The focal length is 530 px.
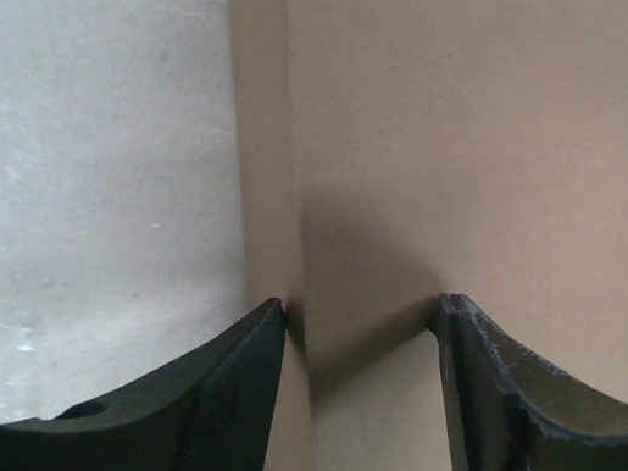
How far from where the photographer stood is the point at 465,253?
0.149m

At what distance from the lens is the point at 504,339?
10.4 cm

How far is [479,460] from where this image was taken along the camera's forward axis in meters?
0.093

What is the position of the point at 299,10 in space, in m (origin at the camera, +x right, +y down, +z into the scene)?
(-0.003, -0.054, 0.125)

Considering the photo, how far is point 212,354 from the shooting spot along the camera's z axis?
0.339ft

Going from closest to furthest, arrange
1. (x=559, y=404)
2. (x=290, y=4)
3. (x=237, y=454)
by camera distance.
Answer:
(x=559, y=404), (x=237, y=454), (x=290, y=4)

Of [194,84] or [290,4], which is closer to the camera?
[290,4]

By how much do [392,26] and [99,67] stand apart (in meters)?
0.091

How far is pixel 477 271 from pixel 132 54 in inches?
4.89

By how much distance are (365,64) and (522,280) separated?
0.082 m

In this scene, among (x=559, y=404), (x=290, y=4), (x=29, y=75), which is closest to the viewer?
(x=559, y=404)

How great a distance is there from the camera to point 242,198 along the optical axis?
18.6 centimetres

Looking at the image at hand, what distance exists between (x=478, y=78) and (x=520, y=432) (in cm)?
10.6

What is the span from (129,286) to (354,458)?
9.1 cm

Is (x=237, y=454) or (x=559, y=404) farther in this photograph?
(x=237, y=454)

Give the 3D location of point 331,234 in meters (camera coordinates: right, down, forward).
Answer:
(0.005, 0.000, 0.135)

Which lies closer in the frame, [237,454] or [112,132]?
[237,454]

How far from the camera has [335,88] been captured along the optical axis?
13.0 cm

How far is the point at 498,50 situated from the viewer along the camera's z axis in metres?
0.142

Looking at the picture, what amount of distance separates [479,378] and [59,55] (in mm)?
148

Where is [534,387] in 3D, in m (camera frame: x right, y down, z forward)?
(0.035, 0.024, 0.079)

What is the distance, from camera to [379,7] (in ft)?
0.423

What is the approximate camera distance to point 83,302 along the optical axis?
179mm
